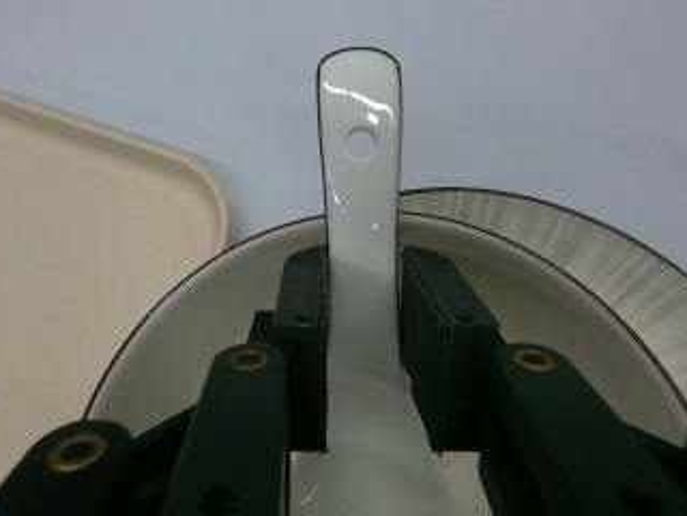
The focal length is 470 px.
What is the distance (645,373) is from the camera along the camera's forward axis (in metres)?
0.077

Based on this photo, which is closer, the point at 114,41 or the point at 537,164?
the point at 537,164

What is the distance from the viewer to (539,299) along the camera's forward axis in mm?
102

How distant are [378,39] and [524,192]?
97mm

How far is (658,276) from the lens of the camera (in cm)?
14.1

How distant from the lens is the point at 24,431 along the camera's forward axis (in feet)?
0.477

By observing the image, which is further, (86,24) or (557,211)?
(86,24)

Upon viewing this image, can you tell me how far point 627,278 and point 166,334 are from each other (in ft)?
0.437

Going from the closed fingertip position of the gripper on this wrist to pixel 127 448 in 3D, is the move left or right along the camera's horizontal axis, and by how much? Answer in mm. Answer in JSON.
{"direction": "left", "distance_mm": 31}

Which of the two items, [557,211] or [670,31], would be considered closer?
[557,211]

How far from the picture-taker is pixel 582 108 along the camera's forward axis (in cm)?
19.9

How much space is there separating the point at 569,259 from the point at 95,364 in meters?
0.159

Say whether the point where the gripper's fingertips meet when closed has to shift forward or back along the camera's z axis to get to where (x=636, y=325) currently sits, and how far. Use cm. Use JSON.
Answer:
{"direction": "forward", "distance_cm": 3.1}

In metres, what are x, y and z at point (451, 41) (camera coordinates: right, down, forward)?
(0.049, -0.098, 0.213)

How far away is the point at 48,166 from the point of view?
0.184 m

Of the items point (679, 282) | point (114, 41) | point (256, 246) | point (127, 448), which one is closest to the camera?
point (127, 448)

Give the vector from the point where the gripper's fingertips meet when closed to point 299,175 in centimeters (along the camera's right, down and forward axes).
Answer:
(-2.2, -3.9, 7.3)

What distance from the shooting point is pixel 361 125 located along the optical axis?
82 mm

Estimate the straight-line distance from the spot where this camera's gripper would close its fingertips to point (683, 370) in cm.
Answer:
10.1

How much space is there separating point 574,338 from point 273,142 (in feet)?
0.445

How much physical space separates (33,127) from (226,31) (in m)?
0.095

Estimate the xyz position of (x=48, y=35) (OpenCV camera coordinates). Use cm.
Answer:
(-14.1, -10.6, 21.5)

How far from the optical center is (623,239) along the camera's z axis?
0.144m

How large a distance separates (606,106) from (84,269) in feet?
0.718

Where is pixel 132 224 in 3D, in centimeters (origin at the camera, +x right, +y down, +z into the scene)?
(-8.1, -1.3, 17.5)

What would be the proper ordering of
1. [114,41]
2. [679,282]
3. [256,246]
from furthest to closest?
[114,41] → [679,282] → [256,246]

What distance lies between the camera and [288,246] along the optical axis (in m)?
0.086
